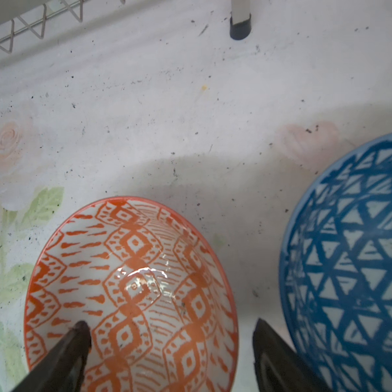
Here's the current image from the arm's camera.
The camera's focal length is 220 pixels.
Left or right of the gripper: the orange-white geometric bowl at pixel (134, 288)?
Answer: From what I can see, left.
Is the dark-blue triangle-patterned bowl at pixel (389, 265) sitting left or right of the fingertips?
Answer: Going by the photo, right.
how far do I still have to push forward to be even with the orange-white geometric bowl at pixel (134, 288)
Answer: Around 2in forward.
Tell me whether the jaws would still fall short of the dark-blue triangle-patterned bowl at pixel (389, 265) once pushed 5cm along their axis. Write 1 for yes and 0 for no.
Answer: 0
